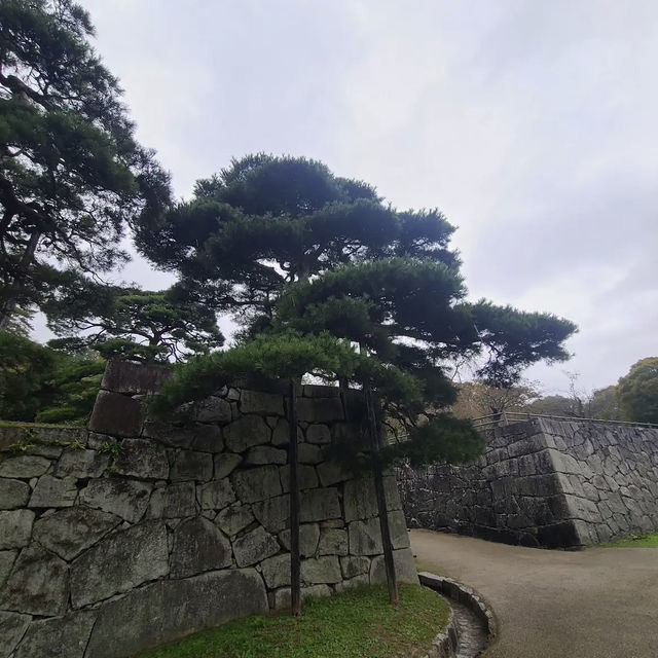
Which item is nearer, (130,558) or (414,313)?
(130,558)

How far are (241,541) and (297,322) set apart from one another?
2.46 meters

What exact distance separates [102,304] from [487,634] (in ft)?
20.9

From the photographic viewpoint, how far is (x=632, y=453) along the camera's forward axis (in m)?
9.34

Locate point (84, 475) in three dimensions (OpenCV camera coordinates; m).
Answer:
(-2.25, 1.35, 3.34)

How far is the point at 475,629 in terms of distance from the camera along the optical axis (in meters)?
3.93

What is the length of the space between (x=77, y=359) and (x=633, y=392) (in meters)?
16.0

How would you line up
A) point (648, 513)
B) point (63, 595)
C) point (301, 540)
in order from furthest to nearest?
point (648, 513) > point (301, 540) > point (63, 595)

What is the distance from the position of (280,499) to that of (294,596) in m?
0.98

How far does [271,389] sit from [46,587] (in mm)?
2794

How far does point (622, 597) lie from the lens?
391 cm

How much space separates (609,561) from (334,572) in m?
4.45

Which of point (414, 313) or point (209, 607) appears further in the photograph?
point (414, 313)

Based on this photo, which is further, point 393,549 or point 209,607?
point 393,549

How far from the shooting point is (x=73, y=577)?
307cm

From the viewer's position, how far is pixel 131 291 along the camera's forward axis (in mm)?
8062

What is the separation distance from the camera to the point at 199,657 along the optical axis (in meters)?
2.86

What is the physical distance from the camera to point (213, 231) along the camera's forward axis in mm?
6289

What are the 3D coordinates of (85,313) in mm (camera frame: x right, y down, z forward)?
(-3739, -245, 5574)

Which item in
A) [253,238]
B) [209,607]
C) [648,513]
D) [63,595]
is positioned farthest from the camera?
[648,513]

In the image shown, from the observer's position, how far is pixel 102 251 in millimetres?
5891

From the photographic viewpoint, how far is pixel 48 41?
195 inches

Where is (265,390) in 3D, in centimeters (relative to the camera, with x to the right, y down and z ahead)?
(-85, 82, 487)
